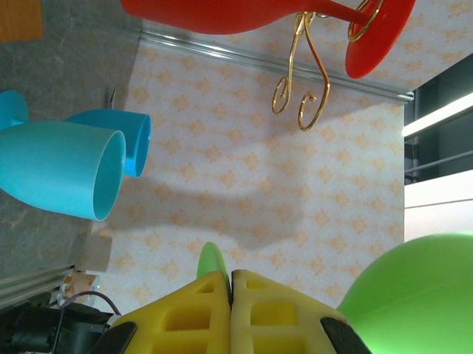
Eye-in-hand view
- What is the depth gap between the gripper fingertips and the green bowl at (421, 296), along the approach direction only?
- About 1.8 centimeters
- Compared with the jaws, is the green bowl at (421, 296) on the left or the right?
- Right
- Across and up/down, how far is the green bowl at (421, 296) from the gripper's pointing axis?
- Right 7.7 centimeters / down 2.4 centimeters
